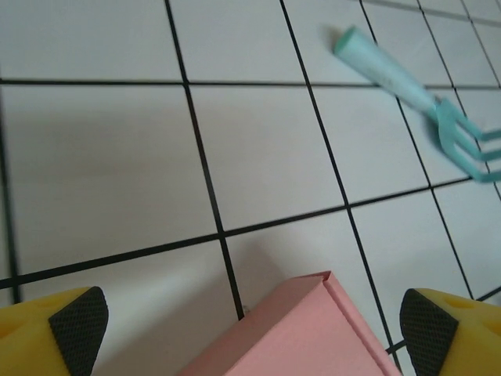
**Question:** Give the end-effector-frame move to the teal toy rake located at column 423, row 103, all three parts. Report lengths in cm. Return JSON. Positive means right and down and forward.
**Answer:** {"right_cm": 15.5, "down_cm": -1.9, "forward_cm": 21.6}

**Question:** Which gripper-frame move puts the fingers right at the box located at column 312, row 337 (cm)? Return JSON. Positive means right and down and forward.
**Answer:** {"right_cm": 2.8, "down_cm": 5.2, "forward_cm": 2.9}

